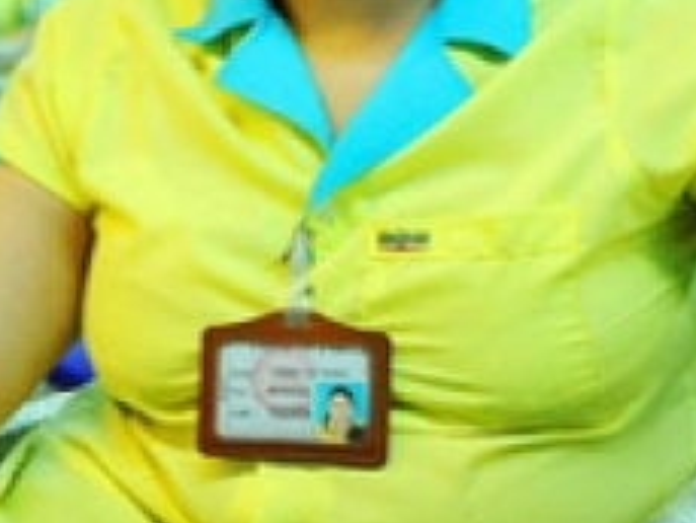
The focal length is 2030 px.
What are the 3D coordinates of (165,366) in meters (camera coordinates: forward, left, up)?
(1.22, 0.11, -0.06)

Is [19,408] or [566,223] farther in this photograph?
[19,408]

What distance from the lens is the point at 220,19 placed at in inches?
49.2

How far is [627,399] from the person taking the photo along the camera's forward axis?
1222 mm

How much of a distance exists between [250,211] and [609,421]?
0.82 ft

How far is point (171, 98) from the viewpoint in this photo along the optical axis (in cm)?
124

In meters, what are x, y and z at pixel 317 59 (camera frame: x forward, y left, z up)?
(1.25, 0.02, 0.12)

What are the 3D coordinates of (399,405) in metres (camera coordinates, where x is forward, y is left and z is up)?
(1.17, -0.03, -0.08)

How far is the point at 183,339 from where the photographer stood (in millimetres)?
1201

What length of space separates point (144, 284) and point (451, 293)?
19 cm

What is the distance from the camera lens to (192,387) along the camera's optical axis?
1.22 metres

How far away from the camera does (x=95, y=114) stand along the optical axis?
128 centimetres

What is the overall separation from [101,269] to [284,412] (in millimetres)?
182

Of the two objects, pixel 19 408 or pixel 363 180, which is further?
pixel 19 408

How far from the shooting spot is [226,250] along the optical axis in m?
1.18

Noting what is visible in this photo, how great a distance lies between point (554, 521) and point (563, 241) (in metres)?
0.16

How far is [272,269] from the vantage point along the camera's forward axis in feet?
3.86

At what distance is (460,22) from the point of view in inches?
47.6

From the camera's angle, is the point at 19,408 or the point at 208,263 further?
the point at 19,408

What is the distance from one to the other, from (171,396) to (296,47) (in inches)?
8.8

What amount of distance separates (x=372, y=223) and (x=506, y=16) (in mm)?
158
